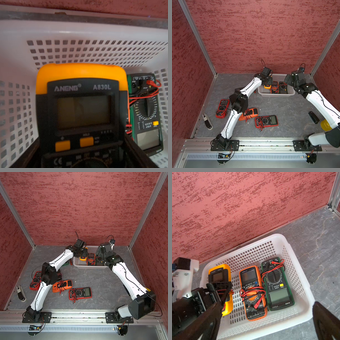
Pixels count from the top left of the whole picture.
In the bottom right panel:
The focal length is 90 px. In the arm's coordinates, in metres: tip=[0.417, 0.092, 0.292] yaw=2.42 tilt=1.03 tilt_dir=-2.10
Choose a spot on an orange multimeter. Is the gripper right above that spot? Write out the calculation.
Orange multimeter: at (250, 276)
Going straight down, the gripper lands at: (288, 312)
Error right in the image ~ -0.134 m
Error up in the image ~ 0.111 m
Image right, in the arm's axes = (cos(yaw), sin(yaw)) = (cos(2.42), sin(2.42)) = (-0.751, 0.661)
Image up, in the arm's axes = (-sin(yaw), cos(yaw)) = (-0.661, -0.751)
Move = error right * image right + error up * image up = -0.134 * (-0.751, 0.661) + 0.111 * (-0.661, -0.751) = (0.027, -0.172) m
Goal = tip + move = (0.417, 0.092) + (0.027, -0.172) = (0.444, -0.080) m
Distance to move = sqrt(0.027**2 + (-0.172)**2) = 0.174 m
Lined up (within 0.02 m)? 0.174 >= 0.02, so no
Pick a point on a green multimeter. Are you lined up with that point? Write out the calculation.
Green multimeter: at (279, 296)
Going straight down, the gripper lands at: (288, 312)
Error right in the image ~ -0.029 m
Error up in the image ~ 0.042 m
Image right, in the arm's axes = (cos(yaw), sin(yaw)) = (cos(2.42), sin(2.42)) = (-0.751, 0.661)
Image up, in the arm's axes = (-sin(yaw), cos(yaw)) = (-0.661, -0.751)
Move = error right * image right + error up * image up = -0.029 * (-0.751, 0.661) + 0.042 * (-0.661, -0.751) = (-0.006, -0.051) m
Goal = tip + move = (0.417, 0.092) + (-0.006, -0.051) = (0.411, 0.041) m
Distance to move = sqrt((-0.006)**2 + (-0.051)**2) = 0.051 m
Lined up (within 0.02 m)? 0.051 >= 0.02, so no
